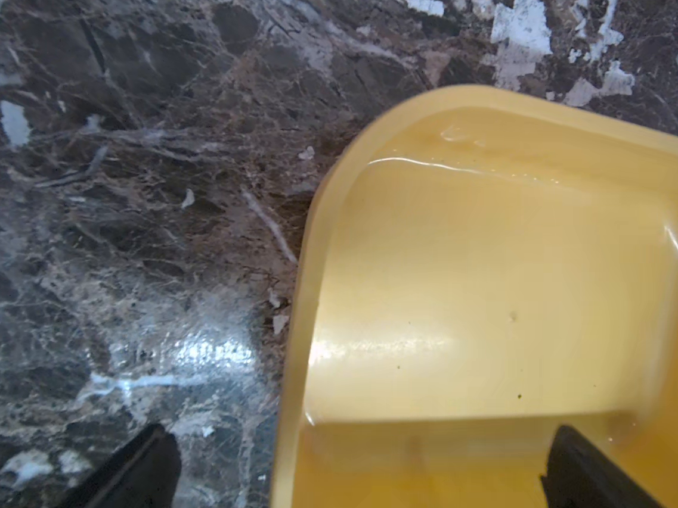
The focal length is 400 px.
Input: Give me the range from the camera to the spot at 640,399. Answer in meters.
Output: Approximately 0.232 m.
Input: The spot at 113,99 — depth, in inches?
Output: Approximately 5.6 in.
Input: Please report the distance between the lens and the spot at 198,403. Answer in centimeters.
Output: Approximately 17.2 cm.
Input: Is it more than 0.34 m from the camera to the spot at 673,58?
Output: No.
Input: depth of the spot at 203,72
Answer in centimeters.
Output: Approximately 14.8 cm.
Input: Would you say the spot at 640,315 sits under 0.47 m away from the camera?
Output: Yes.
